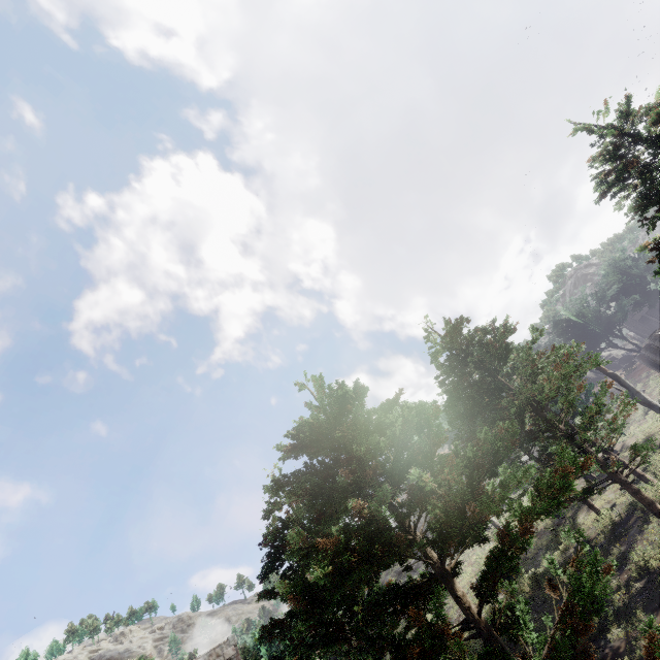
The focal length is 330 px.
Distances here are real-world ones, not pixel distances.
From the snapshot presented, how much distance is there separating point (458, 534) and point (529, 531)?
1.17 m

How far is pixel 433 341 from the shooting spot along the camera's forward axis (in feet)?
58.6

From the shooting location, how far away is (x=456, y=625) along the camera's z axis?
5848 millimetres

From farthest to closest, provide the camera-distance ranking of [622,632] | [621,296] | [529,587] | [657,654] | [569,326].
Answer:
[569,326] → [621,296] → [529,587] → [622,632] → [657,654]

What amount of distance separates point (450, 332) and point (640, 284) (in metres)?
52.4

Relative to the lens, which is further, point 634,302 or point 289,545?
point 634,302

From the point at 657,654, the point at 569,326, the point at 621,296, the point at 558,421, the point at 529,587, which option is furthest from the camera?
the point at 569,326

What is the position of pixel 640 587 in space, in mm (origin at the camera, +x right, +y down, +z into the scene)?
(10268, 8497, 10898)

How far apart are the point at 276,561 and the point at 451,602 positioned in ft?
60.1

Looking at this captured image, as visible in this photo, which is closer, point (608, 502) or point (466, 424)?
point (466, 424)

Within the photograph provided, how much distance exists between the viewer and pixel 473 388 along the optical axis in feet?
51.1

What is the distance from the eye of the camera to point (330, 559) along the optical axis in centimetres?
467

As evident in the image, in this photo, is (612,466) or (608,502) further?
(608,502)

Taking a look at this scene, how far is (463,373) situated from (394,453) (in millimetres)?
10667

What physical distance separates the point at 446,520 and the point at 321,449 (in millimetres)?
3200

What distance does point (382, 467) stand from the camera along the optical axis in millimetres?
6691

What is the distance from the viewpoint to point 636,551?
1289 cm

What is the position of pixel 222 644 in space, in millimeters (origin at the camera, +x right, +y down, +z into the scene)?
(-5883, 17143, 18016)

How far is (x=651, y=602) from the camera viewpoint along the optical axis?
10086mm

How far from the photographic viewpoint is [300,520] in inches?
543

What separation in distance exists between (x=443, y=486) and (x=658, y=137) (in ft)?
39.9

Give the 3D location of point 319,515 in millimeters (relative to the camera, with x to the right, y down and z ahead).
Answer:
(-222, 3802, 6777)

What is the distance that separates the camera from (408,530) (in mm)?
6691
